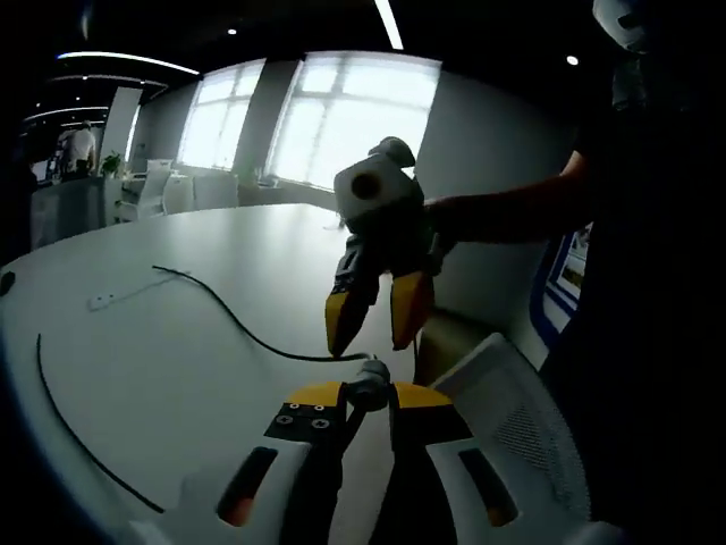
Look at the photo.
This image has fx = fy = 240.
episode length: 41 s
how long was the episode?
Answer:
41 s
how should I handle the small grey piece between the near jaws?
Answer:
Grip it gently, don't yank the cable
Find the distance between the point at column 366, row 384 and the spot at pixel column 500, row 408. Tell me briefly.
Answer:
About 234 mm apart.
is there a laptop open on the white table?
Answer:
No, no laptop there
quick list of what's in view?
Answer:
A white table with dark cables on it, two grippers with yellow-and-black tips, a person's arm, chairs and bright windows.
